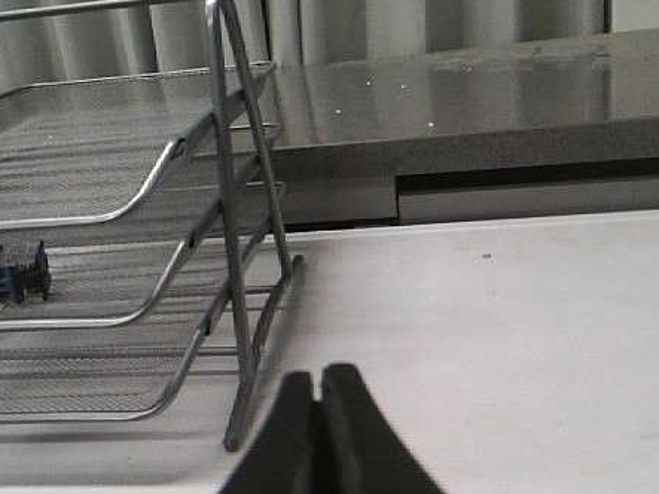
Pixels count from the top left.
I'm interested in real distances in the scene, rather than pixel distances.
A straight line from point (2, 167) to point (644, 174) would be 23.1 inches long.
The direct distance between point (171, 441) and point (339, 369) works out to 15.1 inches.
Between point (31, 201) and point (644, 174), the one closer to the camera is point (31, 201).
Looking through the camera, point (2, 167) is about 21.1 inches away.
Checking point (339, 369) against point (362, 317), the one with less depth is point (339, 369).
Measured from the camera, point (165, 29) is 52.2 inches away.
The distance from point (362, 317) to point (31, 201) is 10.6 inches.
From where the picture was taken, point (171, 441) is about 18.4 inches away.
